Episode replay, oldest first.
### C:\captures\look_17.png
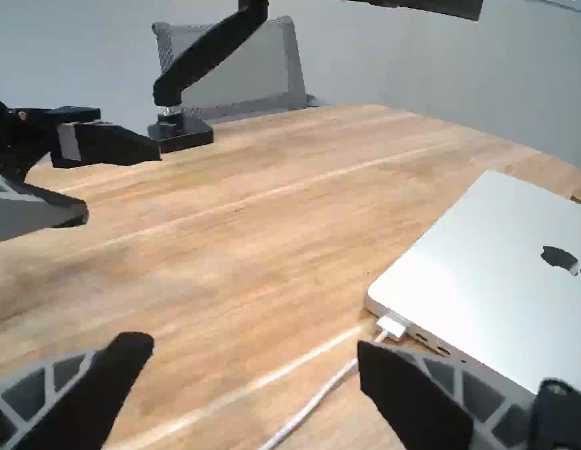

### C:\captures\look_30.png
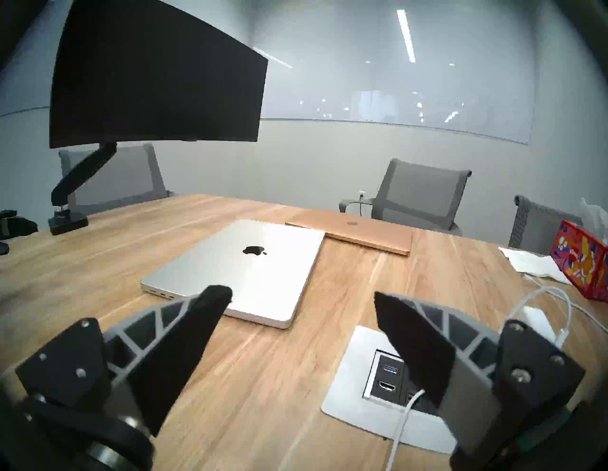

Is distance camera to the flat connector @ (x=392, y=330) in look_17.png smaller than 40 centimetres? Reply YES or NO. YES
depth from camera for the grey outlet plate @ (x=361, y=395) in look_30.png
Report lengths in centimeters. 19.2 centimetres
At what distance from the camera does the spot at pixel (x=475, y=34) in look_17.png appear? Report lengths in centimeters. 200.3 centimetres
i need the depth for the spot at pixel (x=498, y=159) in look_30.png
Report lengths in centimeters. 172.3 centimetres
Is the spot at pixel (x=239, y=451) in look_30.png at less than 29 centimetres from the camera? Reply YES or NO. YES
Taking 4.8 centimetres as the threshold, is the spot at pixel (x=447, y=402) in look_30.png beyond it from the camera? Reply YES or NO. YES
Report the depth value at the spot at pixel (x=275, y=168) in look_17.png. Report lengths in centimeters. 44.1 centimetres
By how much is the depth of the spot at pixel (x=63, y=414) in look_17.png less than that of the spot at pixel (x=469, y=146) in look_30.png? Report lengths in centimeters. 176.2 centimetres
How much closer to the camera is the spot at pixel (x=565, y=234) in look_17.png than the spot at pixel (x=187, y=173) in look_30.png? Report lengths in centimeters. 183.3 centimetres
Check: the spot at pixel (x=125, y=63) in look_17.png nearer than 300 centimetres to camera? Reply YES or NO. YES
